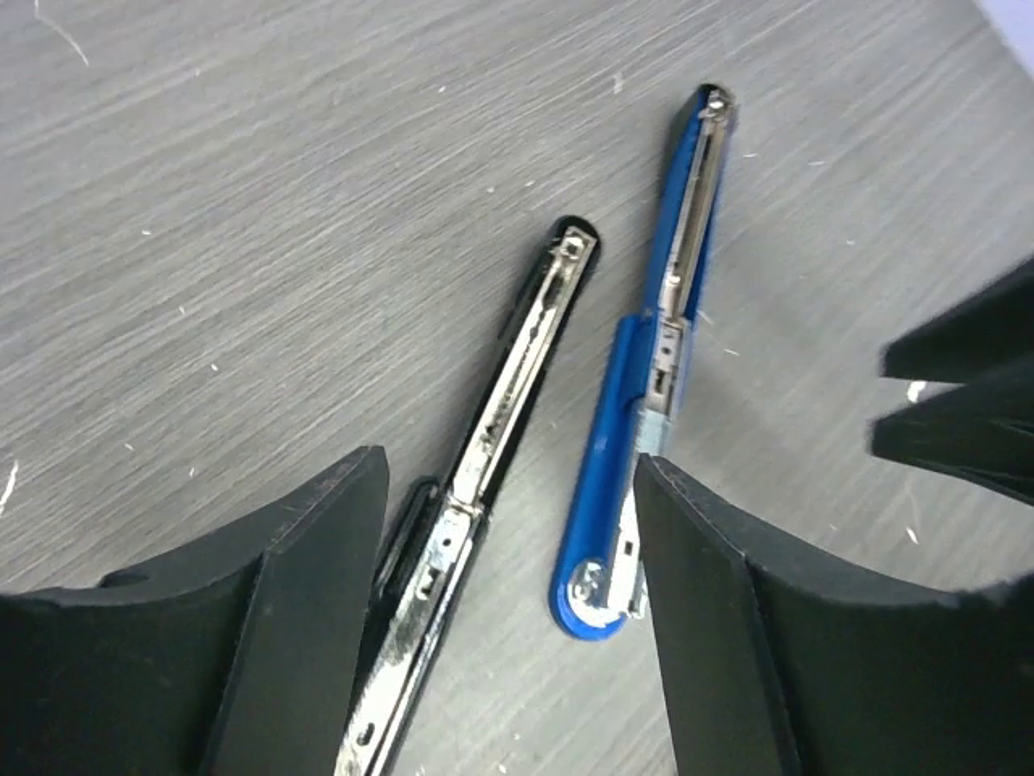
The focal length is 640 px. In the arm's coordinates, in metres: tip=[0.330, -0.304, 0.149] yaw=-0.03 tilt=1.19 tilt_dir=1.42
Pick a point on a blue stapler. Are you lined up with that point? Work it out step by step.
Blue stapler: at (598, 590)
Where the gripper would land if it went straight down: (431, 507)
Error right in the image ≈ 0.075 m
Error up in the image ≈ -0.031 m
Image right, in the arm's axes = (cos(yaw), sin(yaw)) = (cos(-0.03), sin(-0.03)) = (1.000, -0.030)
Image up, in the arm's axes = (-sin(yaw), cos(yaw)) = (0.030, 1.000)
Move = error right × image right + error up × image up = 0.075 × (1.000, -0.030) + (-0.031) × (0.030, 1.000) = (0.074, -0.033) m
New position = tip + move = (0.330, -0.304) + (0.074, -0.033) = (0.404, -0.337) m
Length of the move = √(0.074² + (-0.033)²) = 0.081 m
Lined up (within 0.02 m)? 0.081 ≥ 0.02, so no
